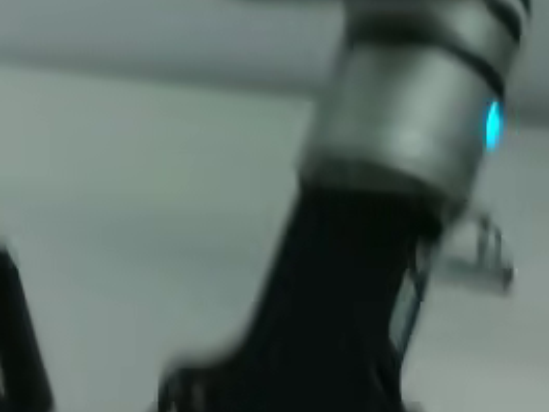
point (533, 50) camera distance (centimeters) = 89.9
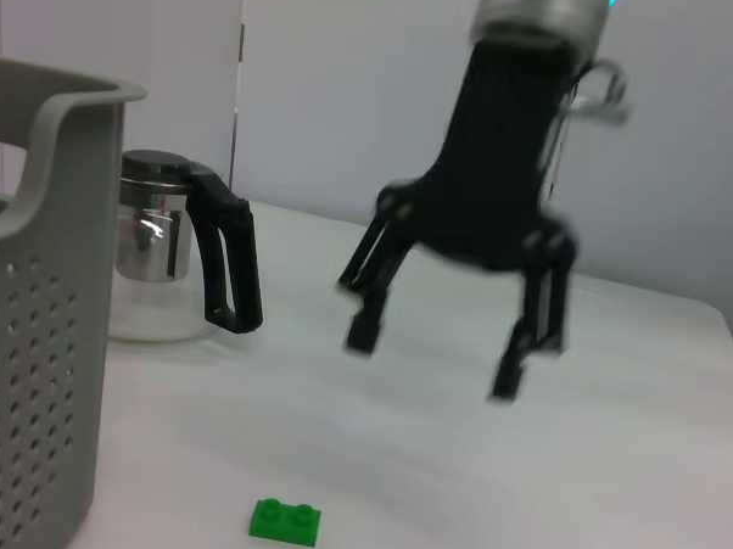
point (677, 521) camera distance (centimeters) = 41.0
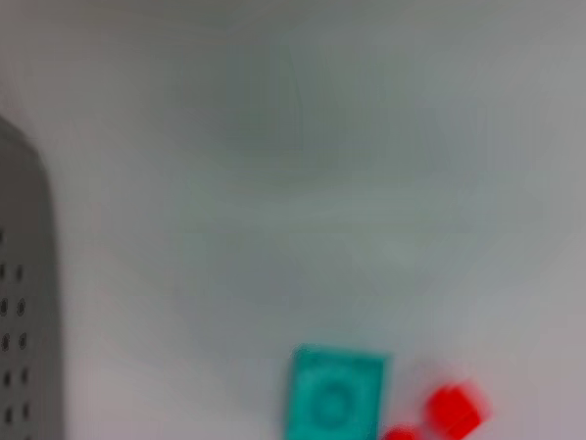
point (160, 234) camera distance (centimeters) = 23.2
